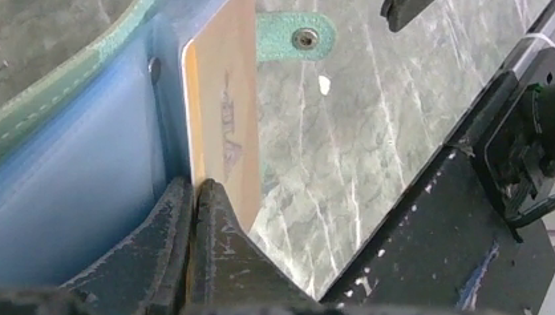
Relative to the camera, the spot at column 474, row 24 sits at a depth of 16 inches.
Depth-wise, the spot at column 460, row 101 exceeds the spot at column 367, row 12 by 2 inches.
The camera is separated from the spot at column 137, row 214 by 5 inches.
